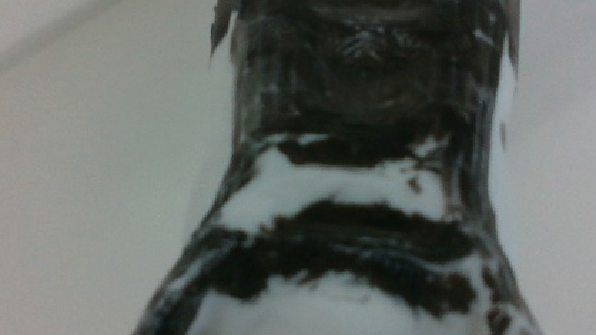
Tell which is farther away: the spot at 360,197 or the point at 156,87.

the point at 156,87

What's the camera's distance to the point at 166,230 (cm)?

~18.4 cm

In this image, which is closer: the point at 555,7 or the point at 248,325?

the point at 248,325

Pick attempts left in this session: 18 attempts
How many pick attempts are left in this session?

18 attempts

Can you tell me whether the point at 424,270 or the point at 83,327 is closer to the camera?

the point at 424,270

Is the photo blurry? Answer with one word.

Yes

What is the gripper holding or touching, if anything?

It isn't clear from this photo whether the gripper is holding or touching anything.

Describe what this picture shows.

A blurry, dark, shiny-looking shape with white patches widens toward the bottom of the view against a pale, plain background.

